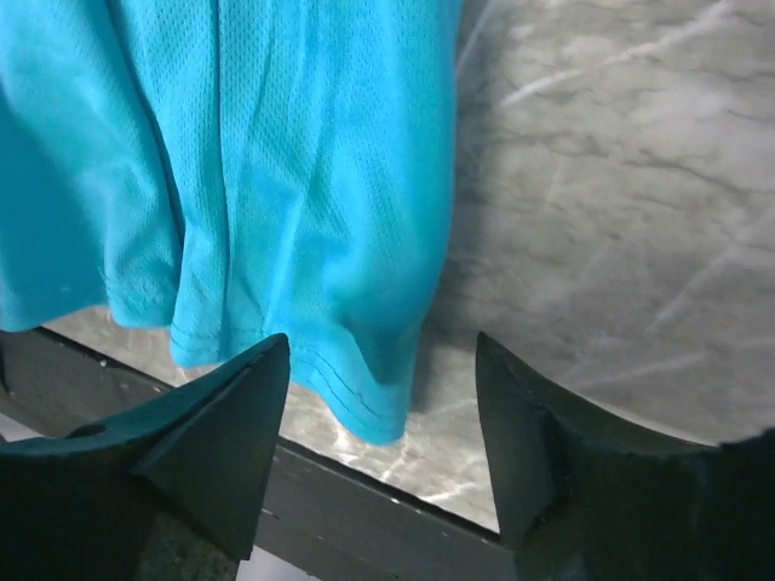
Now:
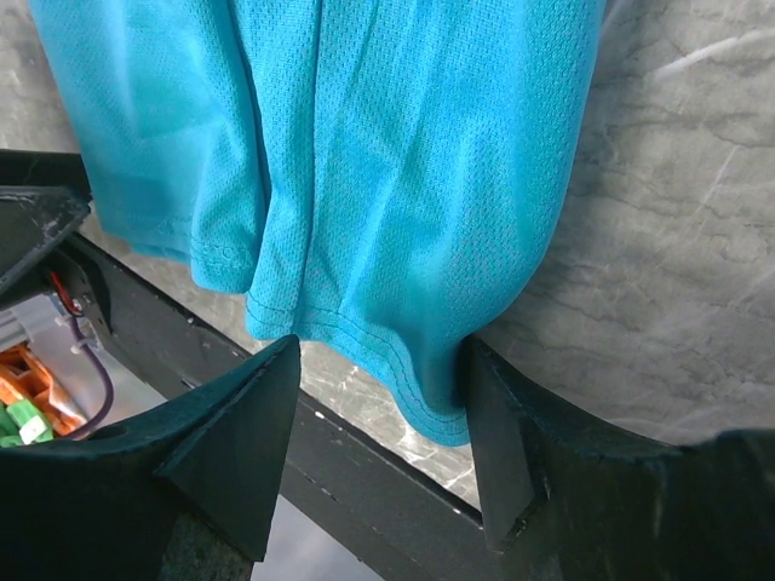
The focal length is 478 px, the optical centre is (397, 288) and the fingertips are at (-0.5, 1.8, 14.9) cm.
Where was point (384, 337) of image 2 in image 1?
[309, 347]
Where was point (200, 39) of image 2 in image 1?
[97, 85]
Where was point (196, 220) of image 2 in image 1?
[110, 261]
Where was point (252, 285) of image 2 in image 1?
[174, 315]
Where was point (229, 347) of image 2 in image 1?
[149, 384]
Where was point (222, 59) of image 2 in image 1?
[122, 104]
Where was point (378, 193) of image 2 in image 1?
[288, 217]
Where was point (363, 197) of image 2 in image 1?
[275, 223]
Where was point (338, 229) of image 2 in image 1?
[254, 253]
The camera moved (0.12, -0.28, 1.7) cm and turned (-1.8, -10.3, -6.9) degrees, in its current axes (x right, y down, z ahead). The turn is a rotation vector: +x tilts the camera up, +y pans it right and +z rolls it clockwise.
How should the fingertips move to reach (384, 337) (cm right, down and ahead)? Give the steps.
In image 1: (309, 347)
Lens distortion: small
Without the rotation = (309, 347) rotated by (1.8, 10.3, 6.9) degrees = (390, 325)
Shift in y = 325 - 337 = -12 px
Pixels from centre = 325 - 288 = 37 px
Depth = (focal length * move down - pixels from centre * move ahead) / shift = (478 * (-0.28) - 37 * 1.7) / (-12) = (-133.84 - 62.9) / (-12) = -196.74 / (-12) = 16.4 cm
Right of the camera = (x - centre x) * depth / focal length = (384 - 397) * 16.4 / 478 = -0.4 cm
Down from the camera = (y - centre y) * depth / focal length = (337 - 288) * 16.4 / 478 = 1.7 cm
Offset = (right, down, depth) - fingertips = (-0.4, 1.7, 16.4) - (-0.5, 1.8, 14.9) = (0.1, -0.1, 1.5) cm
Between the fingers? maybe
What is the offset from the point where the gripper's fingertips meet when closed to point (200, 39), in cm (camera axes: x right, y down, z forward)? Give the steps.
In image 1: (97, 85)
Lens distortion: small
Without the rotation = (97, 85) rotated by (1.8, 10.3, 6.9) degrees = (227, 58)
Shift in x = 227 - 200 = 27 px
Pixels from centre = 227 - 397 = -170 px
Depth = (focal length * move right - pixels from centre * move ahead) / shift = (478 * 0.12 - (-170) * 1.7) / 27 = (57.36 - (-289)) / 27 = 346.36 / 27 = 12.8 cm
Right of the camera = (x - centre x) * depth / focal length = (200 - 397) * 12.8 / 478 = -5.3 cm
Down from the camera = (y - centre y) * depth / focal length = (39 - 288) * 12.8 / 478 = -6.7 cm
Offset = (right, down, depth) - fingertips = (-5.3, -6.7, 12.8) - (-0.5, 1.8, 14.9) = (-4.8, -8.5, -2.1) cm
Between the fingers? no
